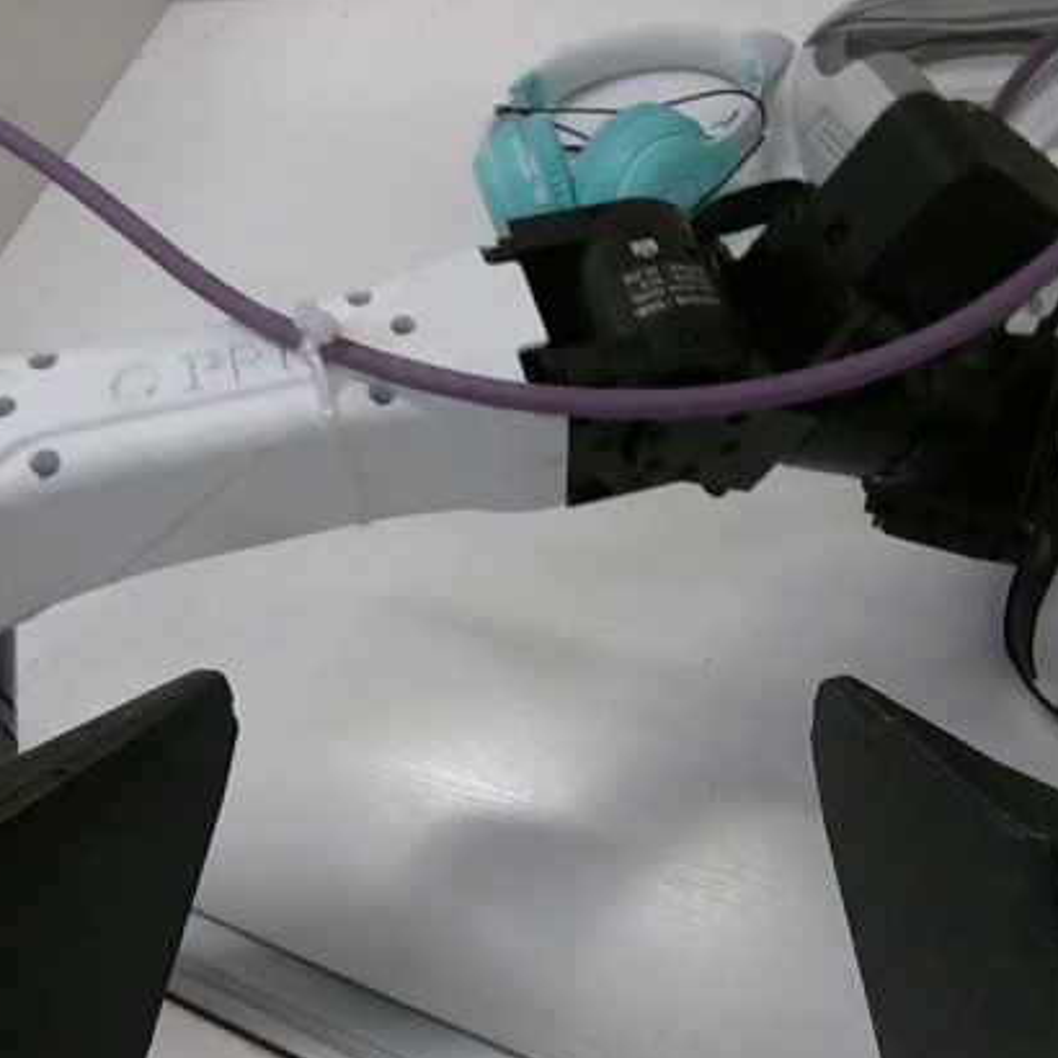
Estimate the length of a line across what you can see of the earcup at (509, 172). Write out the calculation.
Physical size ≈ 5.4 cm
Endpoints: (477, 183), (563, 155)
Apparent size = sqrt((563 - 477)^2 + (183 - 155)^2) = 90 px
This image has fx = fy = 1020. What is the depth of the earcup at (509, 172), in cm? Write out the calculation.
Distance = focal length * physical size / apparent size = 1020 * 5.4 / 90 = 61.2 cm
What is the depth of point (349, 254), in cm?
69.5
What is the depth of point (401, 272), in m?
0.672
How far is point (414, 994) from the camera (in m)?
0.462
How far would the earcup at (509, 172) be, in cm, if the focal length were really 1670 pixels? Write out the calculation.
Distance = focal length * physical size / apparent size = 1670 * 5.4 / 90 = 100.2 cm
